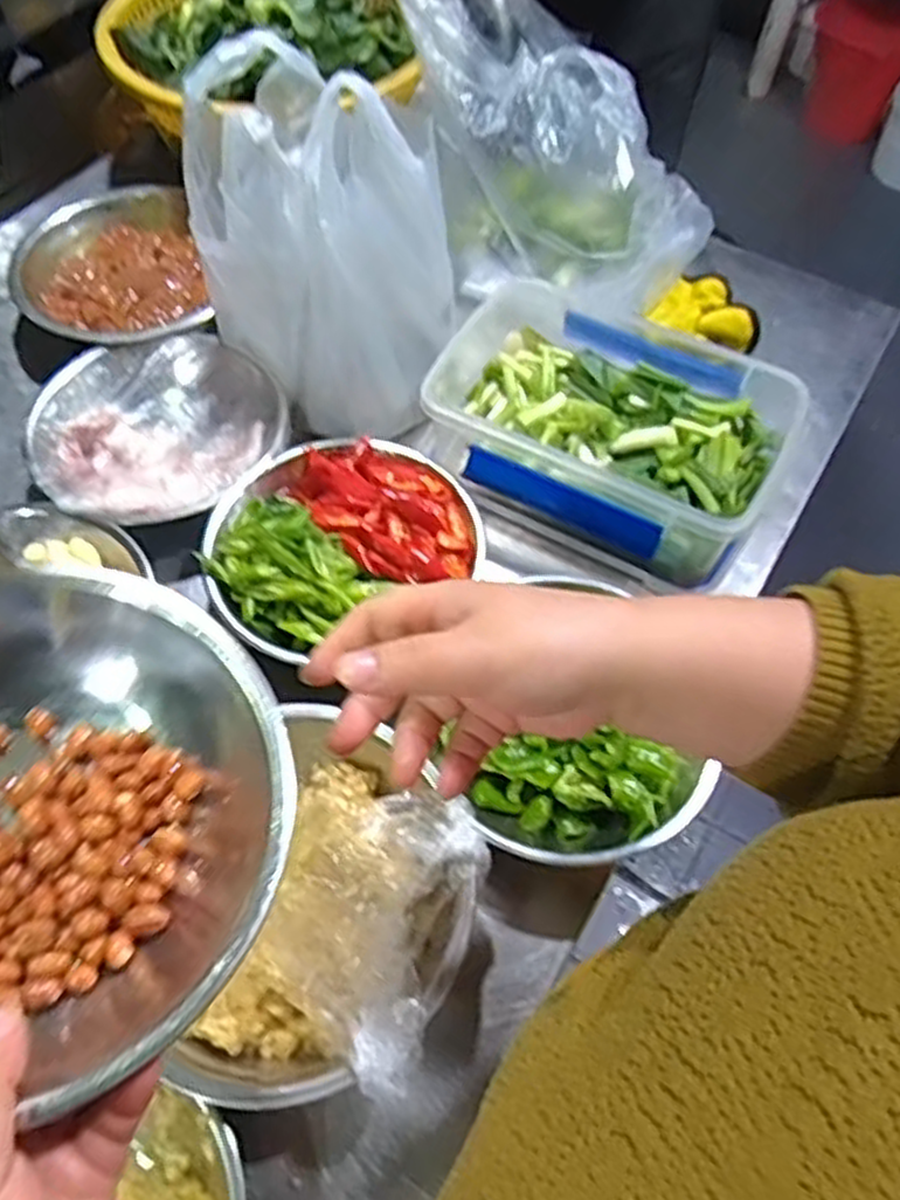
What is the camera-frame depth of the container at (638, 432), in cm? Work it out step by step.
Edges: (450, 338), (766, 496)
Actual size parallel to the image plane ≈ 27.0 cm
Size in the image = √((766 - 450)² + (496 - 338)²) = 353 px
Focal length ≈ 850 px
Distance from the camera = focal length × actual size / size in the image = 850 × 27.0 / 353 = 65.0 cm
